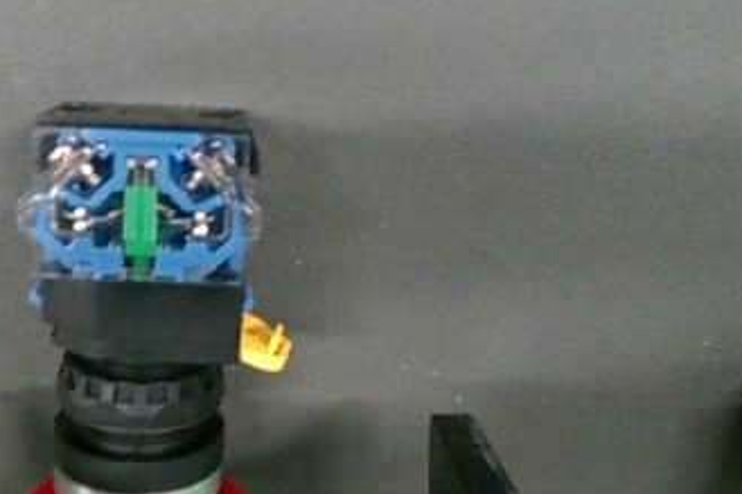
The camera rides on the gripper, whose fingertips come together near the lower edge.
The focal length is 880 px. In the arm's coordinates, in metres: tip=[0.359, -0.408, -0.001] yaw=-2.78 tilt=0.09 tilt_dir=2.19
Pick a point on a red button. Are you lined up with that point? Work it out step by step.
Red button: at (140, 296)
Spot straight below the gripper: (186, 477)
Offset right in the picture ≈ -0.005 m
Offset up in the picture ≈ 0.043 m
Picture right, in the arm's axes = (cos(yaw), sin(yaw)) = (cos(-2.78), sin(-2.78)) = (-0.935, -0.354)
Picture up, in the arm's axes = (-sin(yaw), cos(yaw)) = (0.354, -0.935)
Move = offset right * picture right + offset up * picture up = -0.005 * (-0.935, -0.354) + 0.043 * (0.354, -0.935) = (0.020, -0.038) m
New position = tip + move = (0.359, -0.408) + (0.020, -0.038) = (0.379, -0.446) m
Distance to move = sqrt(0.020^2 + (-0.038)^2) = 0.043 m
Lined up (within 0.02 m)? 0.043 >= 0.02, so no
